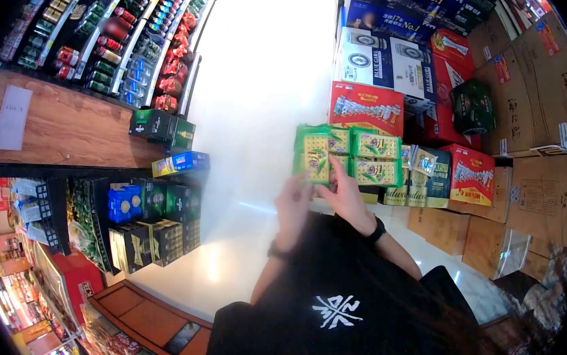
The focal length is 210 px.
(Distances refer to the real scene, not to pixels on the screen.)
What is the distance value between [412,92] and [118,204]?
149.8 cm

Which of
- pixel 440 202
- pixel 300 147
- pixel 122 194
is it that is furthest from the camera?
pixel 122 194

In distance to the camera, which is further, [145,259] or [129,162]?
[129,162]

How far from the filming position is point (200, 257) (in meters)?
1.662

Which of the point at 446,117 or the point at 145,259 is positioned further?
the point at 145,259

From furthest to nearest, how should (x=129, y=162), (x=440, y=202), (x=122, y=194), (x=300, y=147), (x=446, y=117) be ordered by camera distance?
1. (x=129, y=162)
2. (x=122, y=194)
3. (x=446, y=117)
4. (x=440, y=202)
5. (x=300, y=147)

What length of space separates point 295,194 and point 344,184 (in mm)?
109

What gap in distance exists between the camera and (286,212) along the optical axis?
0.455 metres

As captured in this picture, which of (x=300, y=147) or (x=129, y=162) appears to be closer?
(x=300, y=147)

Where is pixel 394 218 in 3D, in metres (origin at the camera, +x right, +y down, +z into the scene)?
(0.801, 0.291, 1.328)

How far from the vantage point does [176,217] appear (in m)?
1.348

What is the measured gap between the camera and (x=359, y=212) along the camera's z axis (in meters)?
0.406

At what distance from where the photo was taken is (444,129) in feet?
2.123

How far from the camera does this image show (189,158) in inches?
52.09

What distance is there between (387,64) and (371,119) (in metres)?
0.257

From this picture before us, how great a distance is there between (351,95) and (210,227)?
143.9 cm

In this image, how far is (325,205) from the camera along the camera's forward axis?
432mm

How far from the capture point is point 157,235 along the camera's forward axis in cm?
109.8

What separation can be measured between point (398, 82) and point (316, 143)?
48.9 cm

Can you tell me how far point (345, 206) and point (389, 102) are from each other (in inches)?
19.10

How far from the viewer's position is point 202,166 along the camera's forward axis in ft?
4.955

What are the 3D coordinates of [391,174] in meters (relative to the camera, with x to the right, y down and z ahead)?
(0.263, -0.007, 0.458)

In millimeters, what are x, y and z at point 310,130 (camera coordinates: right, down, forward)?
(65, -113, 484)
